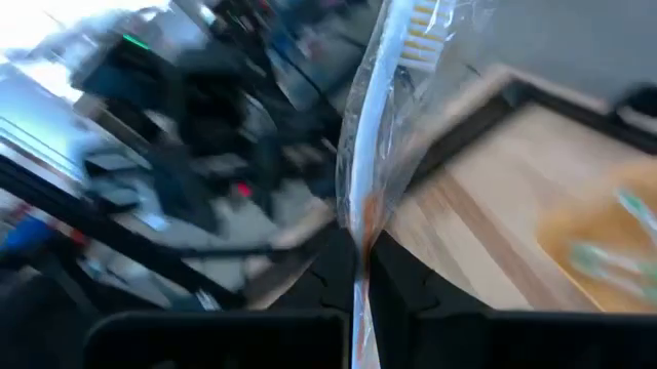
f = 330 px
In this picture, how far from the camera is the spot at (527,231)? Answer: 443mm.
In this picture, how far from the camera is the spot at (497,195)? Answer: 506mm.
In this picture, how far from the camera is the spot at (506,294)? Answer: 409mm.
In this picture, how far from the camera is the spot at (467,302)? Answer: 60mm.
In this picture, how far from the camera is the spot at (602,198)? Answer: 351mm.
In this picture, how far from the camera is the spot at (564,228)? Answer: 360mm.
